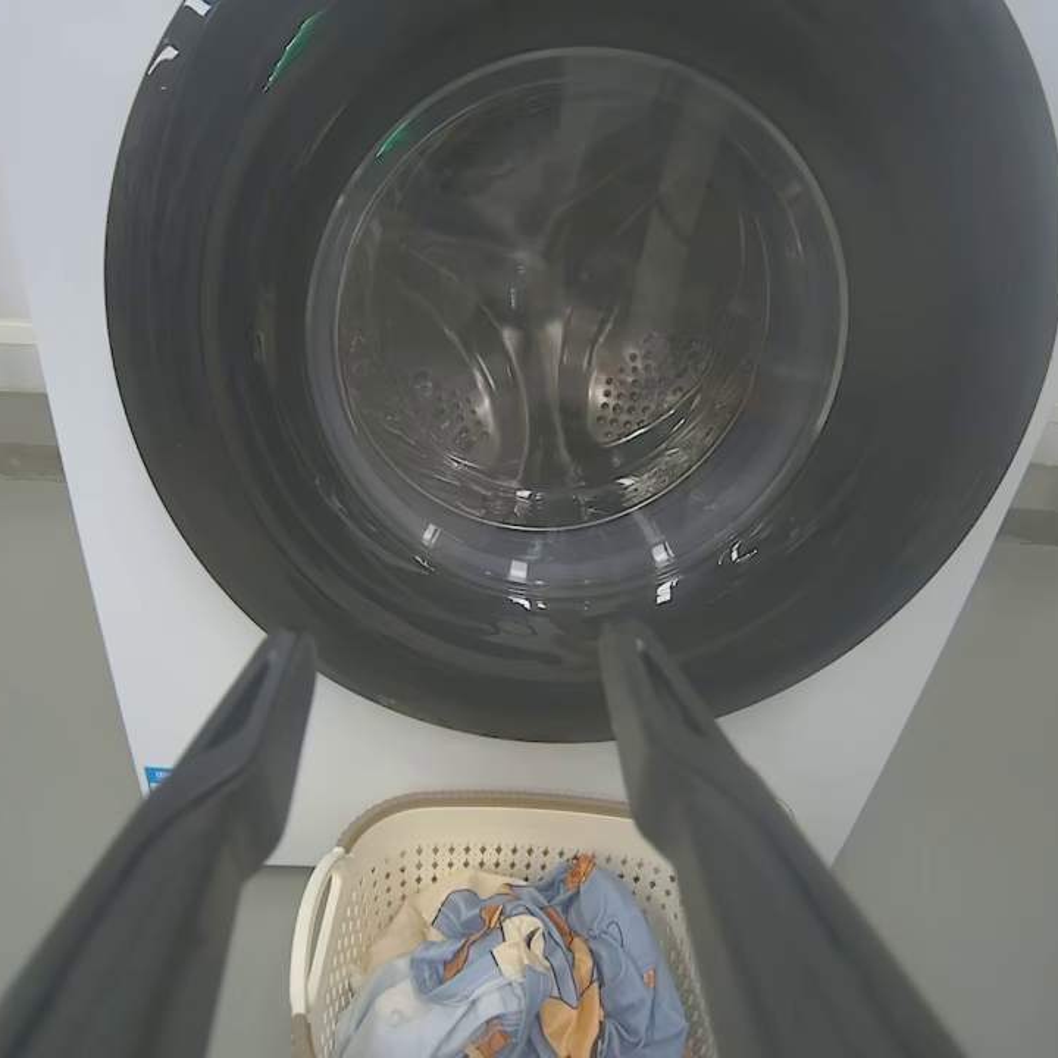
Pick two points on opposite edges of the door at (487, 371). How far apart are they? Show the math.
Physical size: about 45.9 cm
Edge pixels: (115, 371), (1045, 371)
Apparent size = 1045 - 115 = 930 px
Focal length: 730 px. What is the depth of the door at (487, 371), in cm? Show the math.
Distance = focal length * physical size / apparent size = 730 * 45.9 / 930 = 36.0 cm
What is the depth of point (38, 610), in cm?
90.0
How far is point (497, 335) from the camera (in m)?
0.43
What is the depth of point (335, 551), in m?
0.43
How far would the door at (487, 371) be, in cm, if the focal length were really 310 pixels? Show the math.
Distance = focal length * physical size / apparent size = 310 * 45.9 / 930 = 15.3 cm
